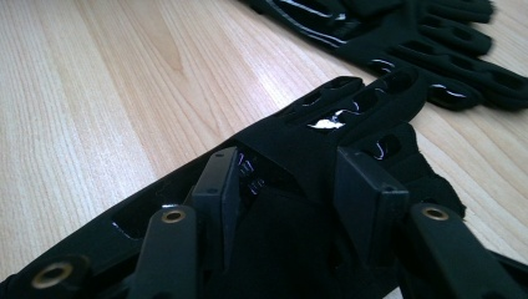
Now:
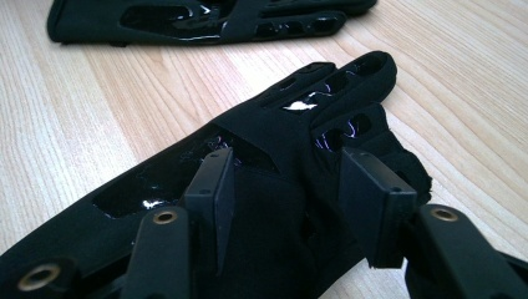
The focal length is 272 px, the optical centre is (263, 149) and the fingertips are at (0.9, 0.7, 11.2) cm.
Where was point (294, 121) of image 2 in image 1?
[320, 140]
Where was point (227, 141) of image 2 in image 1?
[249, 159]
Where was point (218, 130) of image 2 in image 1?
[240, 146]
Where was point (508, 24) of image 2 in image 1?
out of view
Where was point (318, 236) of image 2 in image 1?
[345, 266]
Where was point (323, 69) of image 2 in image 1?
[350, 84]
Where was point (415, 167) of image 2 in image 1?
[447, 194]
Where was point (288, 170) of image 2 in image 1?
[313, 193]
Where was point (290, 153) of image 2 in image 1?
[315, 175]
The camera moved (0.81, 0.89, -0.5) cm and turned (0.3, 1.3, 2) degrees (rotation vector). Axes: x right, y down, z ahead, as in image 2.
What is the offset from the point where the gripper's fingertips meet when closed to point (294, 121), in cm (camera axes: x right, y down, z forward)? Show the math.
Same point in image 1: (320, 140)
Lens distortion: small
With the camera's turn undone = (320, 140) rotated by (-0.3, -1.3, -2) degrees = (313, 140)
Parallax in x = 313 − 294 = 19 px
Pixels from centre = 313 − 263 = 50 px
Depth = (focal length × move right − pixels from centre × move ahead) / parallax = (272 × 0.81 − 50 × (-0.5)) / 19 = (220.32 − (-25)) / 19 = 245.32 / 19 = 12.9 cm
Right of the camera = (x − centre x) × depth / focal length = (294 − 263) × 12.9 / 272 = 1.5 cm
Down from the camera = (y − centre y) × depth / focal length = (121 − 149) × 12.9 / 272 = -1.3 cm
From the fingertips = (right, down, depth) − fingertips = (1.5, -1.3, 12.9) − (0.9, 0.7, 11.2) = (0.6, -2.0, 1.7) cm
If I closed now, would that point be between the fingertips? no
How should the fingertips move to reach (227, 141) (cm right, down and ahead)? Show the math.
Same point in image 1: (249, 159)
Lens distortion: small
With the camera's turn undone = (249, 159) rotated by (-0.3, -1.3, -2) degrees = (243, 161)
Parallax in y = 161 − 141 = 20 px
Pixels from centre = 161 − 149 = 12 px
Depth = (focal length × move down − pixels from centre × move ahead) / parallax = (272 × 0.89 − 12 × (-0.5)) / 20 = (242.08 − (-6)) / 20 = 248.08 / 20 = 12.4 cm
Right of the camera = (x − centre x) × depth / focal length = (227 − 263) × 12.4 / 272 = -1.6 cm
Down from the camera = (y − centre y) × depth / focal length = (141 − 149) × 12.4 / 272 = -0.4 cm
From the fingertips = (right, down, depth) − fingertips = (-1.6, -0.4, 12.4) − (0.9, 0.7, 11.2) = (-2.5, -1.1, 1.2) cm
If I closed now, would that point be between the fingertips? maybe
